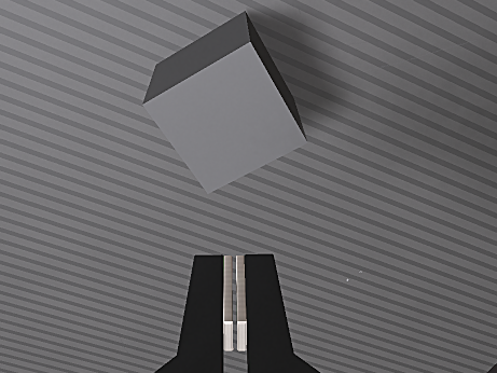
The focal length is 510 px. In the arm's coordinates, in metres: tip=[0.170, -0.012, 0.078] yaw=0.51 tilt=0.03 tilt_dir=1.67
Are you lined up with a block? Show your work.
Block: pixel (224, 105)
Spot straight below the gripper: (230, 129)
Offset right in the picture ≈ -0.002 m
Offset up in the picture ≈ 0.010 m
Picture right, in the arm's axes = (cos(yaw), sin(yaw)) = (cos(0.51), sin(0.51)) = (0.873, 0.488)
Picture up, in the arm's axes = (-sin(yaw), cos(yaw)) = (-0.488, 0.873)
Move = offset right · picture right + offset up · picture up = -0.002 · (0.873, 0.488) + 0.010 · (-0.488, 0.873) = (-0.007, 0.008) m
New position = tip + move = (0.170, -0.012) + (-0.007, 0.008) = (0.163, -0.004) m
Distance to move = √((-0.007)² + 0.008²) = 0.011 m
Lined up (within 0.02 m)? 0.011 < 0.02, so yes
